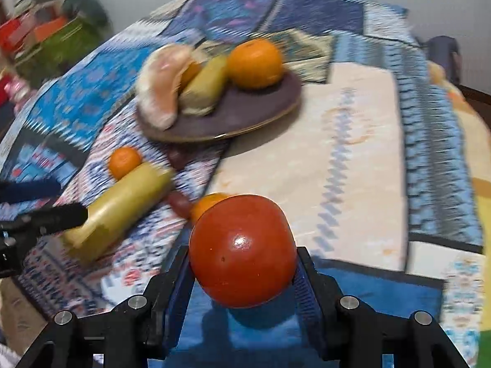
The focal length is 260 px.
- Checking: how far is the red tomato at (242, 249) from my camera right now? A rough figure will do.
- The red tomato at (242, 249) sits about 9 centimetres away.
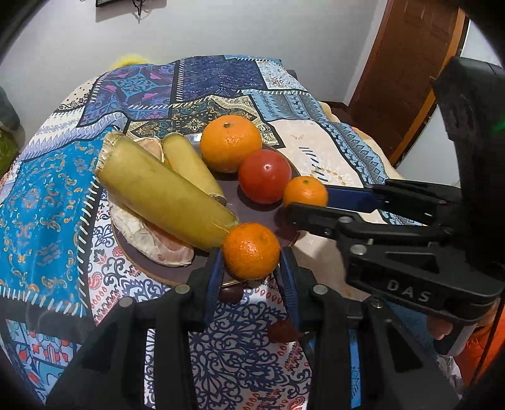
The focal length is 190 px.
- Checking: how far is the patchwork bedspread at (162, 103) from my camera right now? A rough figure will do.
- The patchwork bedspread at (162, 103) sits about 31 centimetres away.
